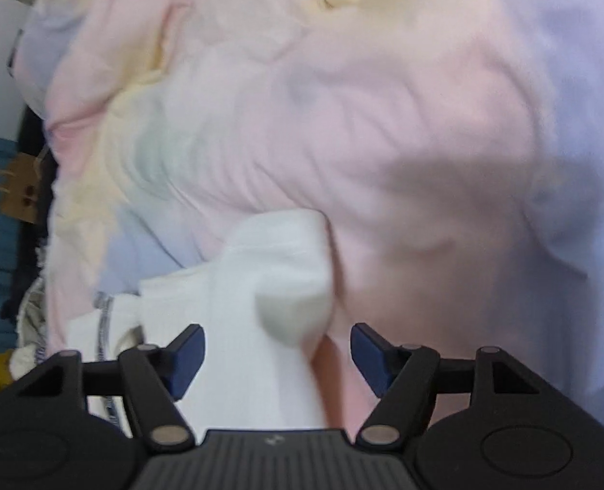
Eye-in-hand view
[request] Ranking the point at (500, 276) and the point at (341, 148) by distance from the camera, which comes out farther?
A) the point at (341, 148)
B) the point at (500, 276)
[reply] A) the point at (341, 148)
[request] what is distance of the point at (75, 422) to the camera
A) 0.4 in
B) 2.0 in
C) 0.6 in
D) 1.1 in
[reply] B) 2.0 in
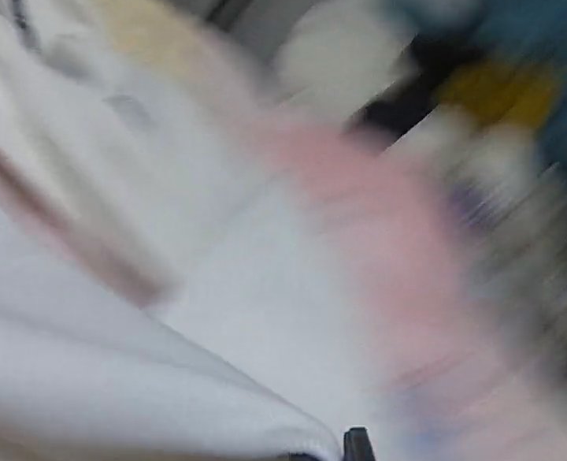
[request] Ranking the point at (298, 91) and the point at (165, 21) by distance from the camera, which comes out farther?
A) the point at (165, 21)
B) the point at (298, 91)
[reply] B) the point at (298, 91)
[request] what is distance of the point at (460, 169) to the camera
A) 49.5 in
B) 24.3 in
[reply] A) 49.5 in
